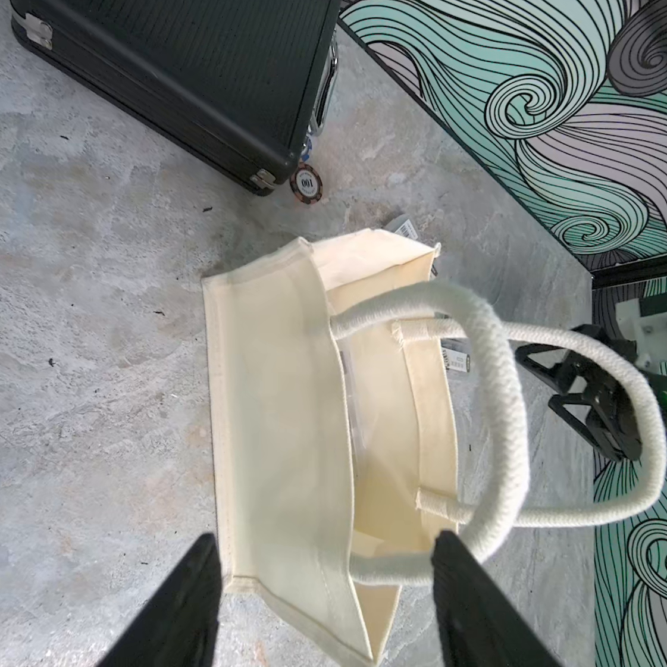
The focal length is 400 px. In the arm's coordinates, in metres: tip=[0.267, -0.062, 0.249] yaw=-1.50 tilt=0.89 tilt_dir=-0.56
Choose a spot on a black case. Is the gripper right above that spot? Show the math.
Black case: pixel (197, 35)
Spot straight below the gripper: (127, 454)
Error right in the picture ≈ 0.011 m
Error up in the picture ≈ 0.292 m
Picture right, in the arm's axes = (cos(yaw), sin(yaw)) = (cos(-1.50), sin(-1.50)) = (0.071, -0.997)
Picture up, in the arm's axes = (-sin(yaw), cos(yaw)) = (0.997, 0.071)
Move = error right × picture right + error up × picture up = 0.011 × (0.071, -0.997) + 0.292 × (0.997, 0.071) = (0.292, 0.010) m
New position = tip + move = (0.267, -0.062) + (0.292, 0.010) = (0.559, -0.052) m
Length of the move = √(0.292² + 0.010²) = 0.292 m
Lined up (within 0.02 m)? 0.292 ≥ 0.02, so no
